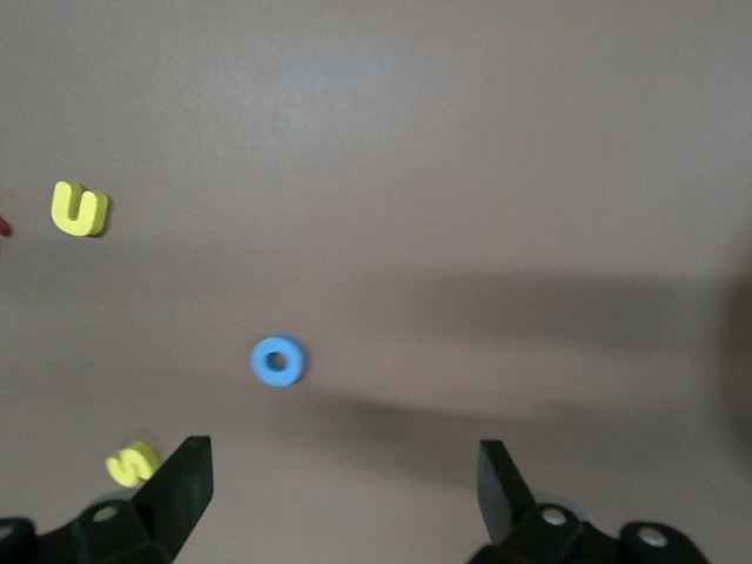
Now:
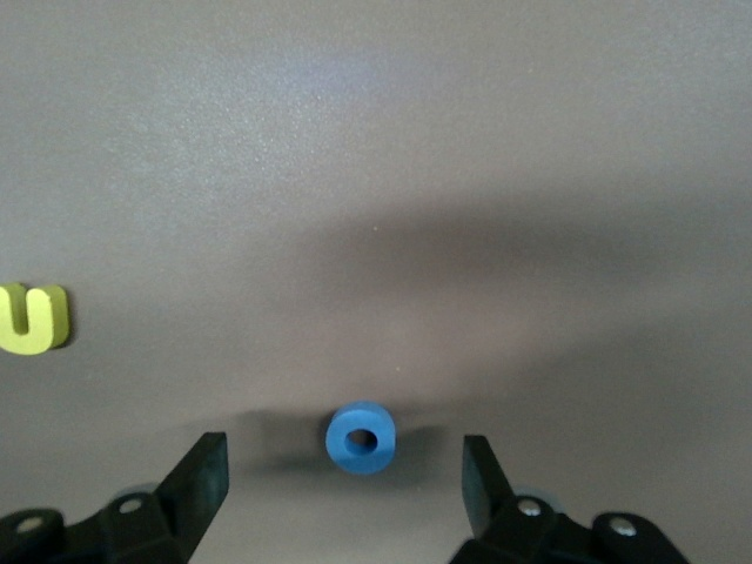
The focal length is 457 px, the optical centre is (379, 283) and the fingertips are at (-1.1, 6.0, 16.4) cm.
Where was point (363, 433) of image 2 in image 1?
[279, 356]
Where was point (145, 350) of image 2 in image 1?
[150, 255]
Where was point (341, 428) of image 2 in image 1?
[264, 348]
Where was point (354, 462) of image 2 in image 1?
[265, 374]
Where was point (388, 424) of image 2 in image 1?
[299, 356]
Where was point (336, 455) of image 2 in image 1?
[254, 365]
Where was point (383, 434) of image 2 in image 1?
[294, 361]
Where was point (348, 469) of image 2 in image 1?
[260, 377]
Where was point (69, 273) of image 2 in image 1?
[115, 187]
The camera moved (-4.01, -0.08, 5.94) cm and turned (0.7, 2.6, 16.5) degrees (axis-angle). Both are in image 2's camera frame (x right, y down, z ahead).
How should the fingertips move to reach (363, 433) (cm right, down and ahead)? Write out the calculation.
In image 1: (279, 356)
Lens distortion: small
Corrected for the turn = (279, 356) rotated by (-0.7, -2.6, -16.5) degrees = (283, 391)
Parallax in x = 283 - 363 = -80 px
Pixels from centre = 283 - 379 = -96 px
Depth = (focal length · move right - pixels from centre · move ahead) / parallax = (457 · (-4.01) - (-96) · 5.94) / (-80) = (-1832.57 - (-570.24)) / (-80) = -1262.33 / (-80) = 15.8 cm
Right of the camera = (x - centre x) · depth / focal length = (363 - 379) · 15.8 / 457 = -0.6 cm
Down from the camera = (y - centre y) · depth / focal length = (433 - 283) · 15.8 / 457 = 5.2 cm
Offset = (right, down, depth) - fingertips = (-0.6, 5.2, 15.8) - (-1.1, 6.0, 16.4) = (0.5, -0.8, -0.6) cm
Would closing now pinch that exact spot? yes
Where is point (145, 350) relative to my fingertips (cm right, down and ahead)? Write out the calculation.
In image 1: (150, 255)
Lens distortion: small
Corrected for the turn = (150, 255) rotated by (-0.7, -2.6, -16.5) degrees = (126, 331)
Parallax in x = 126 - 145 = -19 px
Pixels from centre = 126 - 379 = -253 px
Depth = (focal length · move right - pixels from centre · move ahead) / parallax = (457 · (-4.01) - (-253) · 5.94) / (-19) = (-1832.57 - (-1502.82)) / (-19) = -329.75 / (-19) = 17.4 cm
Right of the camera = (x - centre x) · depth / focal length = (145 - 379) · 17.4 / 457 = -8.9 cm
Down from the camera = (y - centre y) · depth / focal length = (350 - 283) · 17.4 / 457 = 2.6 cm
Offset = (right, down, depth) - fingertips = (-8.9, 2.6, 17.4) - (-1.1, 6.0, 16.4) = (-7.8, -3.4, 1.0) cm
Would closing now pinch that exact spot? no
